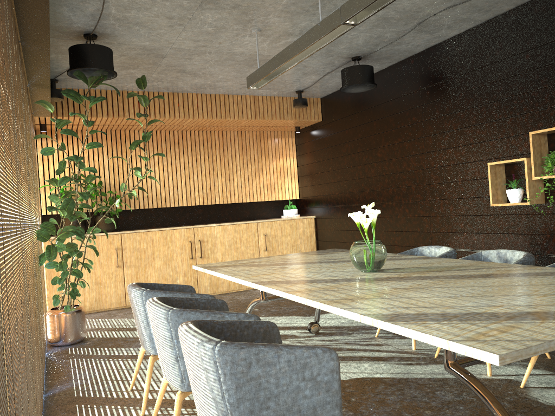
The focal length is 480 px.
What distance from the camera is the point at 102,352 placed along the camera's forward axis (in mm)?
5375

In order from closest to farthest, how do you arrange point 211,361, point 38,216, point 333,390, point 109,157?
point 211,361 → point 333,390 → point 38,216 → point 109,157

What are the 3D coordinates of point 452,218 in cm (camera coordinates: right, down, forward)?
(229, 14, 628)

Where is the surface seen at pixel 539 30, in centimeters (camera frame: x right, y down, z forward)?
(274, -186, 503)

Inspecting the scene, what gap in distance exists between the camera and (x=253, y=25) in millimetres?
5255

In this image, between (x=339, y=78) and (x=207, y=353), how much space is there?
6.46m

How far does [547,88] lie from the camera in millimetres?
4989

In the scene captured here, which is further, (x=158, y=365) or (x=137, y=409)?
(x=158, y=365)

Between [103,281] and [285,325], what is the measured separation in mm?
3453

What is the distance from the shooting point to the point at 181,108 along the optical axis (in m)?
7.93

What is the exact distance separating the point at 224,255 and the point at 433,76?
464 centimetres

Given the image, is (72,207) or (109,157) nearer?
(72,207)

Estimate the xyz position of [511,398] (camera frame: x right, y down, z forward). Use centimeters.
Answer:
(168, 136, 344)

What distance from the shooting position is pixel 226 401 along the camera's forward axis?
2.04 metres

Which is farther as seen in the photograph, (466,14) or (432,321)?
(466,14)

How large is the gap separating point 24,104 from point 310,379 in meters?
3.65

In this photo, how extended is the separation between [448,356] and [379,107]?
5.58 metres

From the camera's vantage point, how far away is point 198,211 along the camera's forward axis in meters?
9.37

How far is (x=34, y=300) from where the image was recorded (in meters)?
3.71

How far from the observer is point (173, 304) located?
338 centimetres

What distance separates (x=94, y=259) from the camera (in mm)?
7788

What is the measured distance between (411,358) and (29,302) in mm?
3244

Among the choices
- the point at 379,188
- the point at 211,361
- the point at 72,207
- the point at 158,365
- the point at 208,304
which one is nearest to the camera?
the point at 211,361
